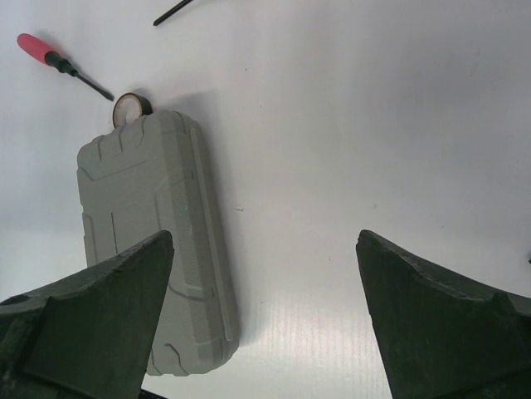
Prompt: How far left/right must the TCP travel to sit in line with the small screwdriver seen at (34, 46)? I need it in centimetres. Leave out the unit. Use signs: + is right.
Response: -26.0

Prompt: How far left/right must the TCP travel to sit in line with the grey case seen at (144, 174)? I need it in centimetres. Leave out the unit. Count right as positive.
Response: -9.2

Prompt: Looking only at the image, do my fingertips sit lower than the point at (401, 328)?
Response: no

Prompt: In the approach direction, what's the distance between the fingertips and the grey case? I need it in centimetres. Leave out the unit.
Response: 9.0

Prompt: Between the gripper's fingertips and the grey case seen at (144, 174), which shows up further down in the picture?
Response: the gripper's fingertips

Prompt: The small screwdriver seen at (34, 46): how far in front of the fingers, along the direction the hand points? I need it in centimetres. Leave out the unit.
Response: 28.3

